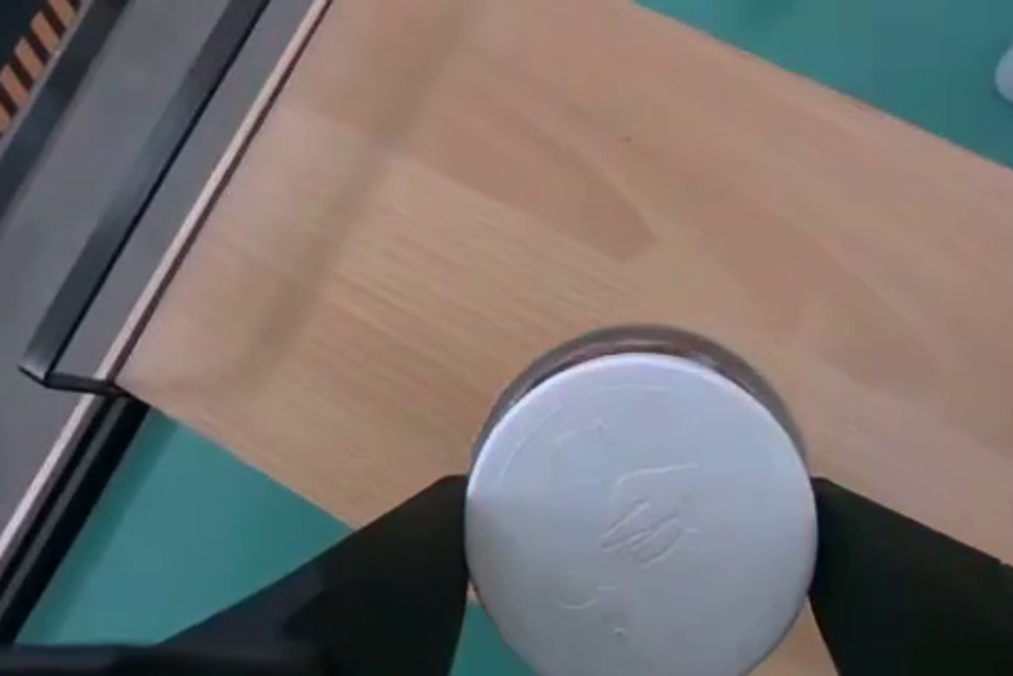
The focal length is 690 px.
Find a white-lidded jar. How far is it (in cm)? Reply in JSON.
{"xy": [642, 554], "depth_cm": 9.4}
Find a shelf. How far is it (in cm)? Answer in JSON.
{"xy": [906, 341], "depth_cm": 20.5}
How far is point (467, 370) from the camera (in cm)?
21.8
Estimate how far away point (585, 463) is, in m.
0.094
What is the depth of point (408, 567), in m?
0.077
